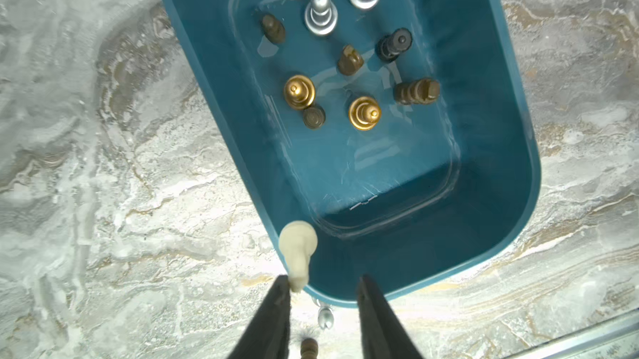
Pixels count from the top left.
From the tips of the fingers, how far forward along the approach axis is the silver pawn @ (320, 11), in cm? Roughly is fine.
The silver pawn @ (320, 11): 11 cm.

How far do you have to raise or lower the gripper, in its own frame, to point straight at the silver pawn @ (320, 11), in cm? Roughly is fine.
The up/down offset of the silver pawn @ (320, 11) from the tool axis, in gripper coordinates, is 9 cm up.

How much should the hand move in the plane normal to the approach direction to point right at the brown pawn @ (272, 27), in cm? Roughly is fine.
The sideways and vertical offset from the gripper's axis to the brown pawn @ (272, 27) is 4 cm left and 9 cm up.

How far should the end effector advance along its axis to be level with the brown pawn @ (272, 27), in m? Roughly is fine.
The brown pawn @ (272, 27): 0.12 m.

